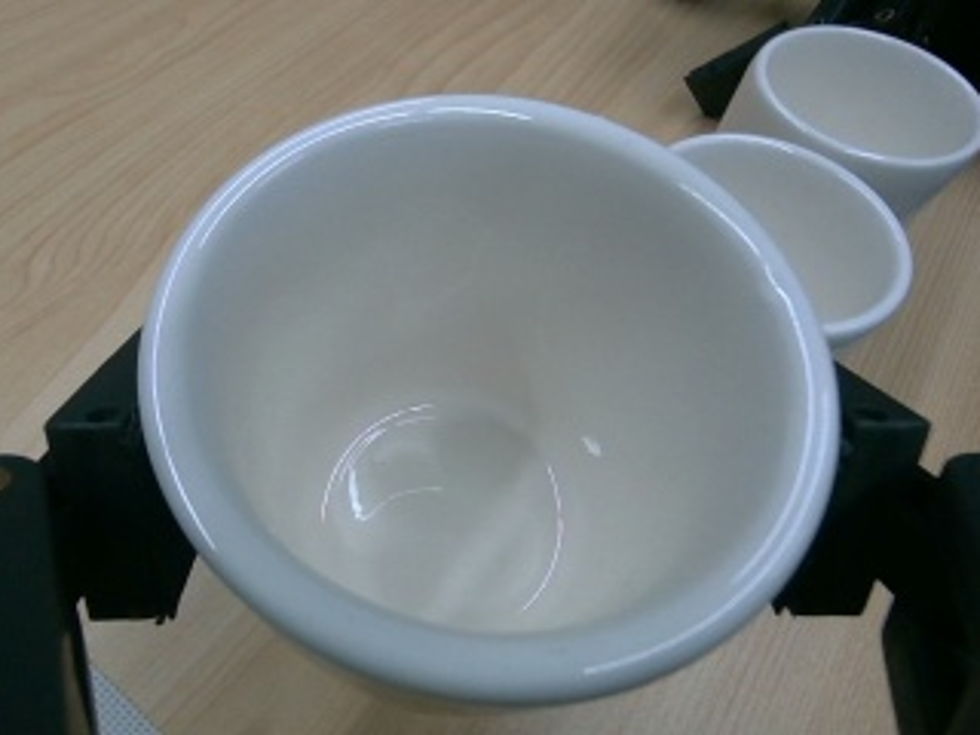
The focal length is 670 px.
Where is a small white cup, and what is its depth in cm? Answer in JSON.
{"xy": [846, 93], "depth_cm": 19.7}
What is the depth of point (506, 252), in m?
0.105
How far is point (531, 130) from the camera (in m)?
0.093
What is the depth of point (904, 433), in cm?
7.4
